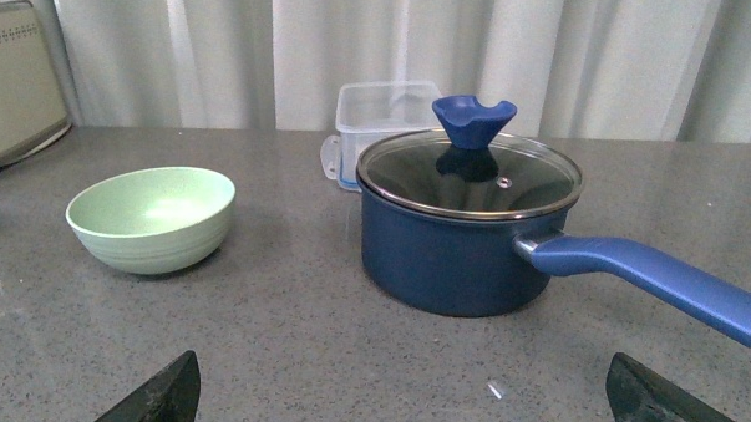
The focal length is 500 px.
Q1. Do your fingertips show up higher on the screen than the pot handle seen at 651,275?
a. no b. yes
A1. a

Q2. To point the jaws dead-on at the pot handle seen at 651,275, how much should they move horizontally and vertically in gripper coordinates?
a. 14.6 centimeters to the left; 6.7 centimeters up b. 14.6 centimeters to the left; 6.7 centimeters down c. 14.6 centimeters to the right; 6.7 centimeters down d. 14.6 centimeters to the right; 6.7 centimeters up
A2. c

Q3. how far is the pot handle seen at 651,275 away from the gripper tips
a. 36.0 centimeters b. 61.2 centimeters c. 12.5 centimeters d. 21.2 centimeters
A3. d

